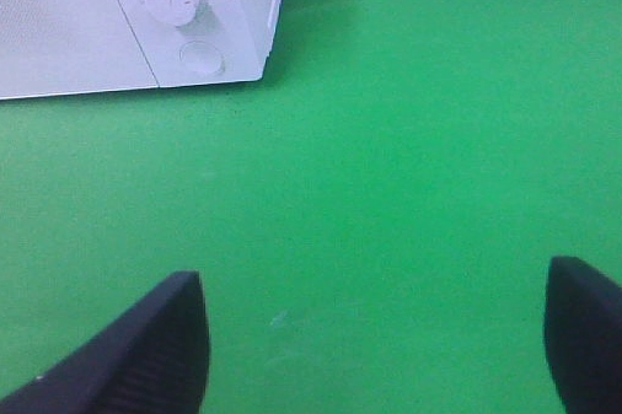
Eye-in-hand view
Prompt: With the picture turned half a revolution, where would the gripper lie relative to the white knob located at (172, 0), left or right?
Response: Left.

Prompt: Would pushing the round button located at (199, 58) toward the gripper mean moving it rightward in the camera's view?
Response: Yes.

